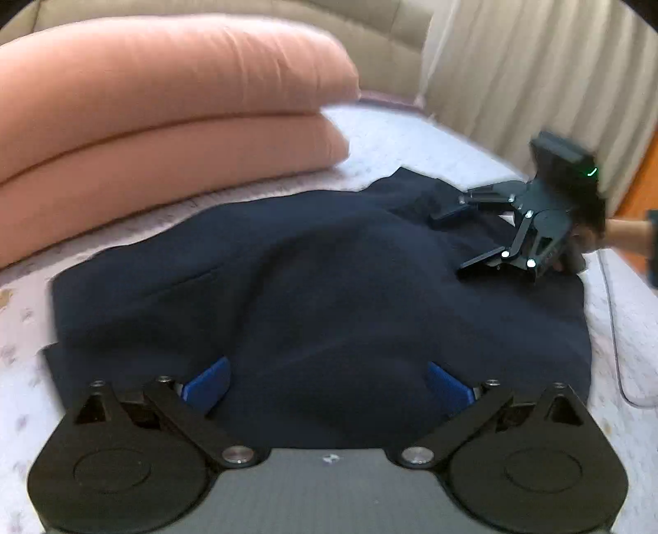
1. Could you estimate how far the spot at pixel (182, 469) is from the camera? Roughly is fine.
5 centimetres
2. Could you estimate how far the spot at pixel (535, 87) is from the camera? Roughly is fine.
118 centimetres
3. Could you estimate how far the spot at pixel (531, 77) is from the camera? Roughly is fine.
117 centimetres
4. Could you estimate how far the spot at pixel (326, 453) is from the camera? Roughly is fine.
6 centimetres
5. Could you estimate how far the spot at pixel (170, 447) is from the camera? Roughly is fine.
6 centimetres
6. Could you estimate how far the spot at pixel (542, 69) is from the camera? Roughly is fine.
109 centimetres
